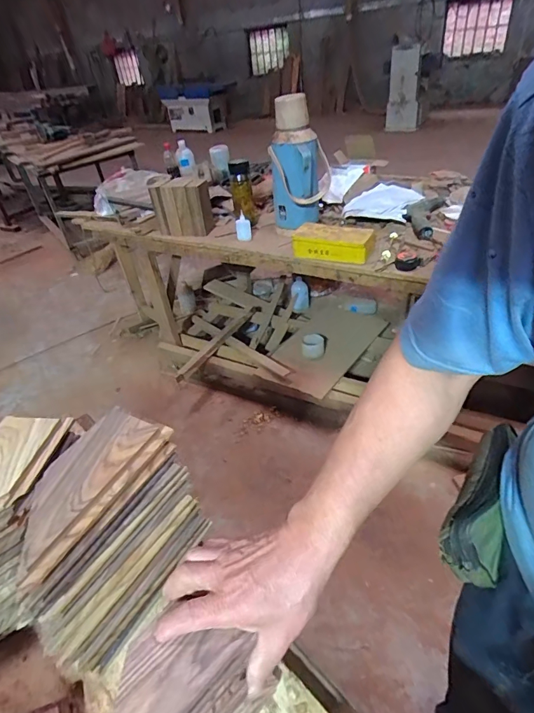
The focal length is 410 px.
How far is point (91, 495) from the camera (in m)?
0.42
